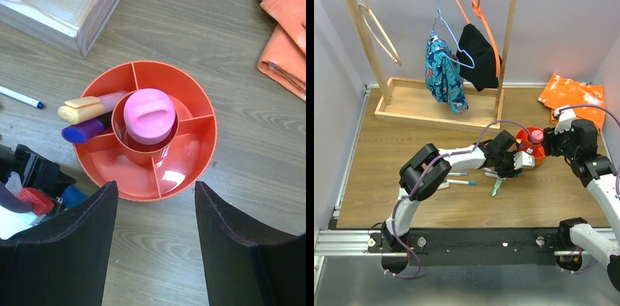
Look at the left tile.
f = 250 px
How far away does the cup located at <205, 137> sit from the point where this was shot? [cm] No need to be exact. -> Roughly 29cm.
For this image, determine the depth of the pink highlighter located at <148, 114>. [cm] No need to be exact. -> Roughly 19cm.
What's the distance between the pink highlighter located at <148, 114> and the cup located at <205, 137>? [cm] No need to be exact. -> Roughly 12cm.
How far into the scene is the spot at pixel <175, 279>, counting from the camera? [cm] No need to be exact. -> Roughly 32cm.
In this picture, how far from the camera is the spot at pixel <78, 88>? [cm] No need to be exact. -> Roughly 36cm.
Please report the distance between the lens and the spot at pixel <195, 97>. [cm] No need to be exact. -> Roughly 29cm.
